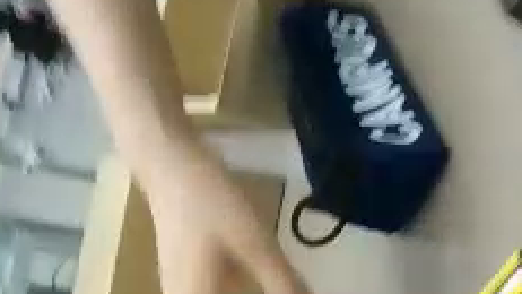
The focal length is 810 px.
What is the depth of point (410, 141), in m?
0.561
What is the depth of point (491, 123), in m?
0.529
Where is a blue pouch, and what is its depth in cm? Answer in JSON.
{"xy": [373, 148], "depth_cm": 55.2}
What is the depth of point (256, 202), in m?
0.737
